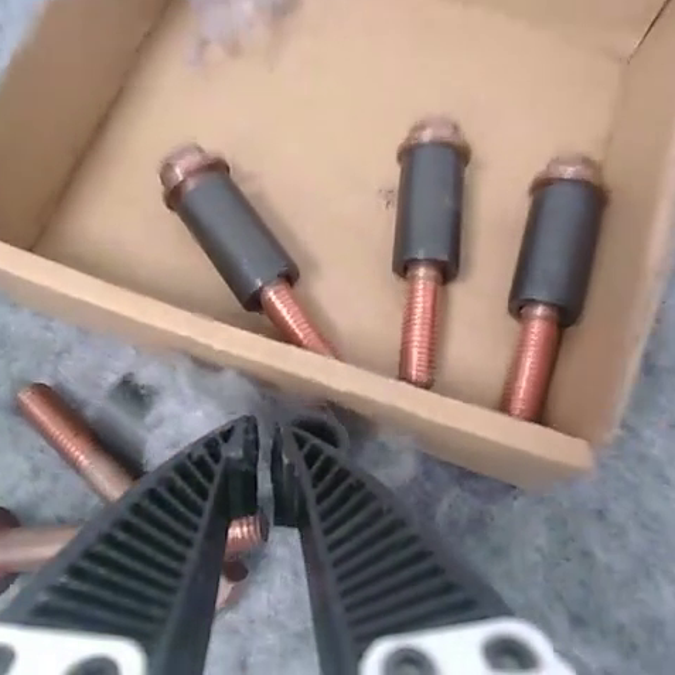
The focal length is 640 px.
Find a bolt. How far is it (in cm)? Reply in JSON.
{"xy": [201, 193], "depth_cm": 17.4}
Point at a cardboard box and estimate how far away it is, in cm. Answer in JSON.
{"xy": [44, 204], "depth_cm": 19.0}
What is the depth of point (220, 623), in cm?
15.2
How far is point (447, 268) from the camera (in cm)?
17.2
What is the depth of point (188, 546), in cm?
9.8
